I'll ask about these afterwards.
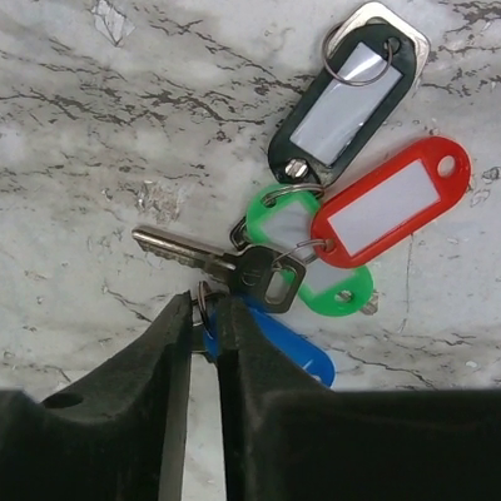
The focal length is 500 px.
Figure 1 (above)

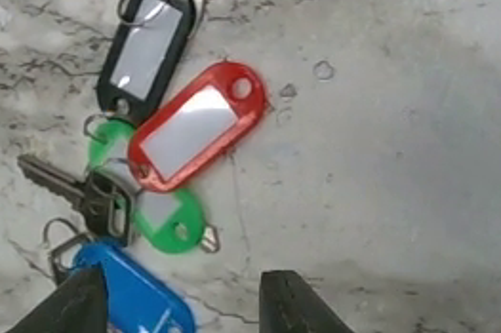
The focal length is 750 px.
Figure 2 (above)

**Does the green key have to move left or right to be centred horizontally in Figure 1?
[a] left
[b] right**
a

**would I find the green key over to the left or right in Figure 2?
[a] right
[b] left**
b

